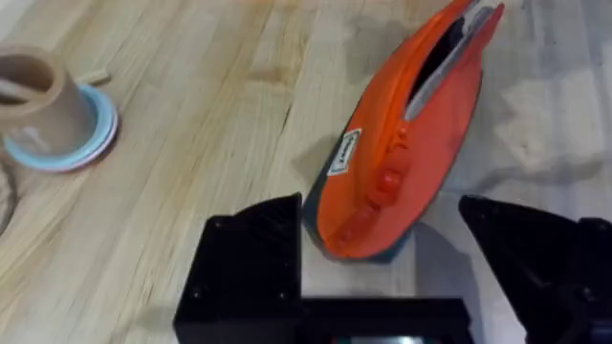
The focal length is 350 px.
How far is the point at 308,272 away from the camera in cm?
25.0

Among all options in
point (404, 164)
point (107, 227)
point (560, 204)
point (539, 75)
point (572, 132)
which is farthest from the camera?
point (539, 75)

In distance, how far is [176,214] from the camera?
0.864ft

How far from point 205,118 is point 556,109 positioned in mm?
322

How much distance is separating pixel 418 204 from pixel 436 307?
13.8 centimetres

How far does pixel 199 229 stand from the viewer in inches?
10.20

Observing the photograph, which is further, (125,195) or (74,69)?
(74,69)

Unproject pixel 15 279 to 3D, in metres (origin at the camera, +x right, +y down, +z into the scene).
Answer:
(-0.196, 0.071, 0.238)

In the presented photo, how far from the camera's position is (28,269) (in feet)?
0.79

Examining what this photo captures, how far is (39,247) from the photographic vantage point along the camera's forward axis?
24.8 cm

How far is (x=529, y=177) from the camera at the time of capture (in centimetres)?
29.3

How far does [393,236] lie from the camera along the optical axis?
0.22 meters

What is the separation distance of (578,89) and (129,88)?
42.1 centimetres

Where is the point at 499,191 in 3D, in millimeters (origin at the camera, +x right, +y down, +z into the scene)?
(161, 13, 286)

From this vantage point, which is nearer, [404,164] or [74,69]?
[404,164]

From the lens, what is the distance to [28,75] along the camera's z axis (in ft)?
0.79

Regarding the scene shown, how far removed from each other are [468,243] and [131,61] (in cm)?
33.1

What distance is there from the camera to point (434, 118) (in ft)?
0.71

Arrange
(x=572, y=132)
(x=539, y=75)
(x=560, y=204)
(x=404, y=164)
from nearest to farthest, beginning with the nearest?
1. (x=404, y=164)
2. (x=560, y=204)
3. (x=572, y=132)
4. (x=539, y=75)

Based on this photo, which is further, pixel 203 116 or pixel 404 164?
pixel 203 116

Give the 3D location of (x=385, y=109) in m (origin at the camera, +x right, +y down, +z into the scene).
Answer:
(0.049, -0.039, 0.207)

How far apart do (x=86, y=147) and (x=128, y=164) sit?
0.03 m

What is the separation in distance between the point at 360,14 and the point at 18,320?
38.5 centimetres
